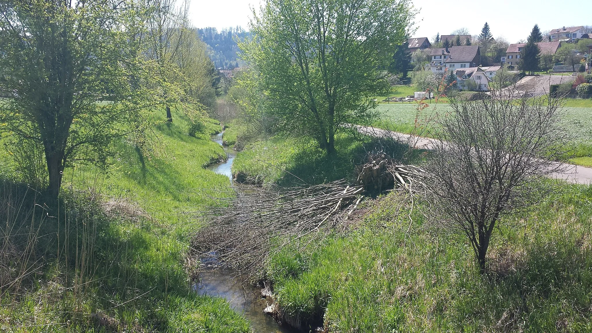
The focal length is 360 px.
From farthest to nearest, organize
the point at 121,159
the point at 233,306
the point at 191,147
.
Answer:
the point at 191,147 → the point at 121,159 → the point at 233,306

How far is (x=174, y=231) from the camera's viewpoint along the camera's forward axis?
383 inches

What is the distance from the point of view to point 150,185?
13.0m

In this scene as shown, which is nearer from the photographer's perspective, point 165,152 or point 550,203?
point 550,203

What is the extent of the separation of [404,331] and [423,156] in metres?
7.55

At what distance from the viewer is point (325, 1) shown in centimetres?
1405

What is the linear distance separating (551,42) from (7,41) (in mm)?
89891

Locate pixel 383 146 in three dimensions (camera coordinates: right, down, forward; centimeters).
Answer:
(327, -73, 1355)

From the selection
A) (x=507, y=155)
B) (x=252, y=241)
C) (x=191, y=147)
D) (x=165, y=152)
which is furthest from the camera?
(x=191, y=147)

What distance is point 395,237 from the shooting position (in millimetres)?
7789

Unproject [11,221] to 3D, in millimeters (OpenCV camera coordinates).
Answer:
(-5349, 1032, 6855)

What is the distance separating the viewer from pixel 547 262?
576cm

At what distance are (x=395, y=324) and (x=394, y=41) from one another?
12.0 metres

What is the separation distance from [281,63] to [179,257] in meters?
9.05

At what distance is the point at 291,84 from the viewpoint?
14.7 m

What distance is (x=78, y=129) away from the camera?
30.1 ft

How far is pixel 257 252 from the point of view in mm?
8578

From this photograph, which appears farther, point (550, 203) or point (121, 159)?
point (121, 159)

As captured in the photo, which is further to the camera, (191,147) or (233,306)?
(191,147)

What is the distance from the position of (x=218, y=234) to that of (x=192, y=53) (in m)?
25.2

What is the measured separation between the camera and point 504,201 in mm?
5320

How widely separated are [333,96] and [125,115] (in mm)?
8446

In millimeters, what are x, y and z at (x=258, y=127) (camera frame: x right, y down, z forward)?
(-2419, -2513, 23703)
